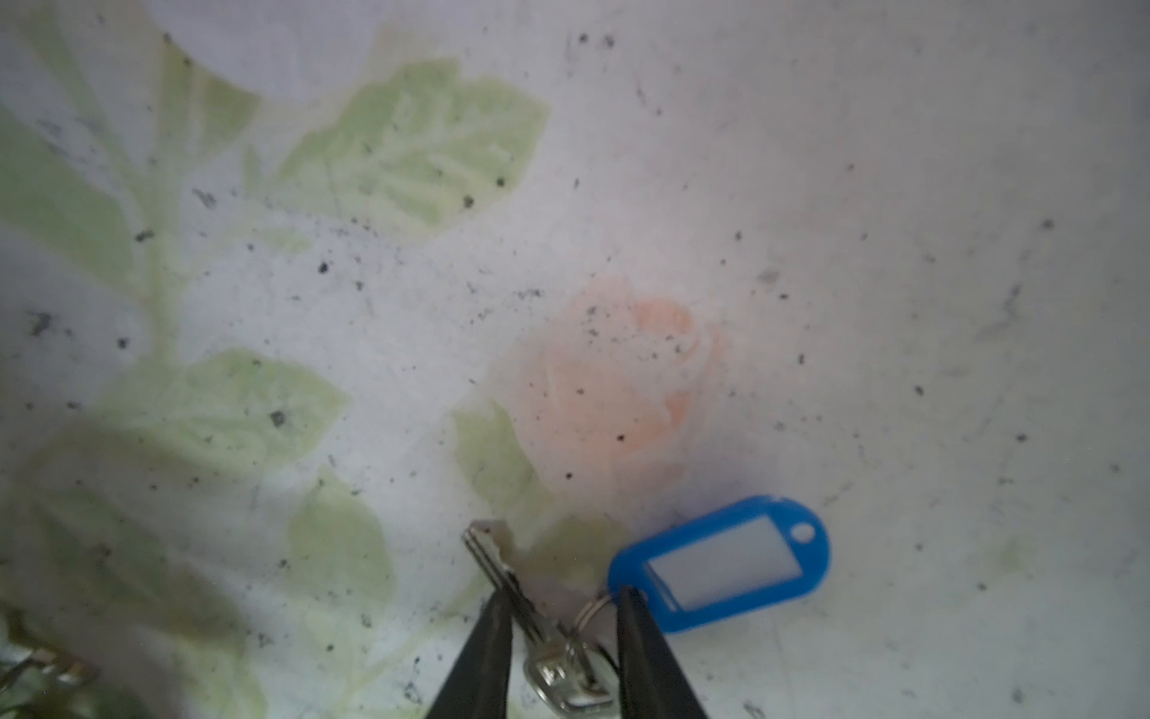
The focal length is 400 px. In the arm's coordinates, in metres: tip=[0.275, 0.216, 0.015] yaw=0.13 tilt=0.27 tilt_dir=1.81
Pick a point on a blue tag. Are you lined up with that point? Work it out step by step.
Blue tag: pixel (728, 564)
Going straight down, the gripper lands at: (559, 594)
Error right in the picture ≈ 0.041 m
Error up in the picture ≈ 0.008 m
Picture right, in the arm's axes = (cos(yaw), sin(yaw)) = (cos(0.13), sin(0.13)) = (0.992, 0.130)
Picture up, in the arm's axes = (-sin(yaw), cos(yaw)) = (-0.130, 0.992)
Move = error right × picture right + error up × picture up = 0.041 × (0.992, 0.130) + 0.008 × (-0.130, 0.992) = (0.040, 0.013) m
Target = tip + move = (0.275, 0.216) + (0.040, 0.013) = (0.315, 0.229) m
Distance to move = √(0.040² + 0.013²) = 0.042 m
Lined up (within 0.02 m)? 0.042 ≥ 0.02, so no
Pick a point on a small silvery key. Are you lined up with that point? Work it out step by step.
Small silvery key: pixel (495, 561)
Going straight down, the gripper lands at: (559, 594)
Error right in the picture ≈ -0.015 m
Error up in the picture ≈ 0.008 m
Picture right, in the arm's axes = (cos(yaw), sin(yaw)) = (cos(0.13), sin(0.13)) = (0.992, 0.130)
Picture up, in the arm's axes = (-sin(yaw), cos(yaw)) = (-0.130, 0.992)
Move = error right × picture right + error up × picture up = -0.015 × (0.992, 0.130) + 0.008 × (-0.130, 0.992) = (-0.016, 0.006) m
Target = tip + move = (0.275, 0.216) + (-0.016, 0.006) = (0.259, 0.222) m
Distance to move = √((-0.016)² + 0.006²) = 0.017 m
Lined up (within 0.02 m)? 0.017 < 0.02, so yes
